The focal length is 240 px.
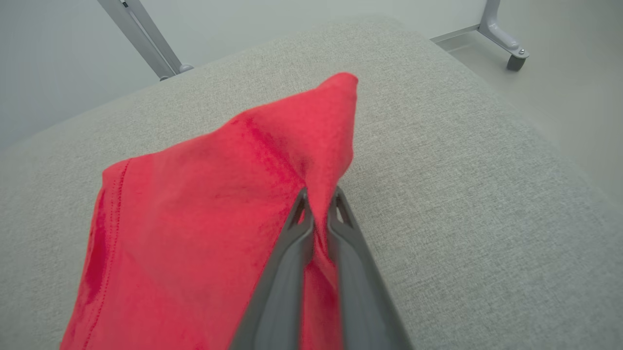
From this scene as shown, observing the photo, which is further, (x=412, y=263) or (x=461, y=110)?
(x=461, y=110)

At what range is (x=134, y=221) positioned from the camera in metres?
0.163

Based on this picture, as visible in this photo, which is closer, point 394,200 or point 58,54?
point 394,200

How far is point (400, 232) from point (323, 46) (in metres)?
0.277

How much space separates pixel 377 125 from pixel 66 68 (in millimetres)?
784

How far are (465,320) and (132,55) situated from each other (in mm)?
809

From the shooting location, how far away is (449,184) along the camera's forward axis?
18.7 centimetres

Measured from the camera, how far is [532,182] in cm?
17.9

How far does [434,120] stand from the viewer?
22.7 centimetres

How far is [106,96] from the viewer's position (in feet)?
2.122

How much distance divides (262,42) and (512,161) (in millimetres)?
664

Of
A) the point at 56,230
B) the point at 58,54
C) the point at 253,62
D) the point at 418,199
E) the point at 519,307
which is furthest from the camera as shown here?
the point at 58,54

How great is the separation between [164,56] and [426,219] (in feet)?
2.420

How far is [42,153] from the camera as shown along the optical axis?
1.021 ft

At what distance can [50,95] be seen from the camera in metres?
0.600

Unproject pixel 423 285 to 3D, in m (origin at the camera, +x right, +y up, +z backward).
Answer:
(0.073, -0.072, -0.154)

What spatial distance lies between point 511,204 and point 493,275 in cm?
5.6

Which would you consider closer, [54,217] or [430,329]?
[430,329]

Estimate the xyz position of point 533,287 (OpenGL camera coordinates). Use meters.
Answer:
(0.137, -0.070, -0.141)

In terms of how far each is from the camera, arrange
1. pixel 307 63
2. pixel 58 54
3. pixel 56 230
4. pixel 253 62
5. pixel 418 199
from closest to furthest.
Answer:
pixel 418 199, pixel 56 230, pixel 307 63, pixel 253 62, pixel 58 54

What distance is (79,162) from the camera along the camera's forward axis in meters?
0.275

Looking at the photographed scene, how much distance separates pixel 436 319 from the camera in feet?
0.468

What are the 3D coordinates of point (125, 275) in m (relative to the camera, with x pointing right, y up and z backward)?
(-0.122, -0.067, -0.154)
